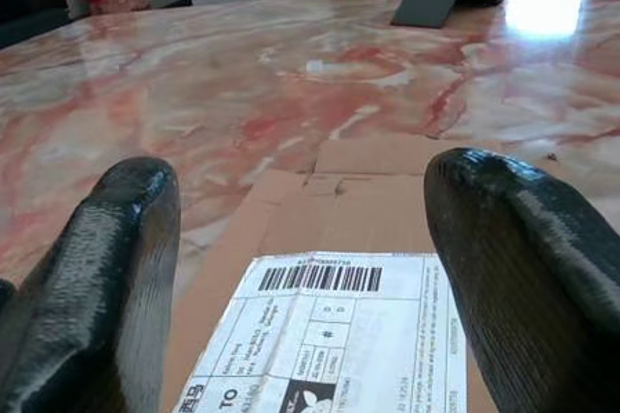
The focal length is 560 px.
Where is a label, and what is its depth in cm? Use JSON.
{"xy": [336, 352], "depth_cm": 20.8}
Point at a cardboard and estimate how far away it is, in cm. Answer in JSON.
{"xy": [356, 202], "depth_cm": 30.7}
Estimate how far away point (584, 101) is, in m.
0.382
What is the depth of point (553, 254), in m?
0.063
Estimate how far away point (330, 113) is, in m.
0.431
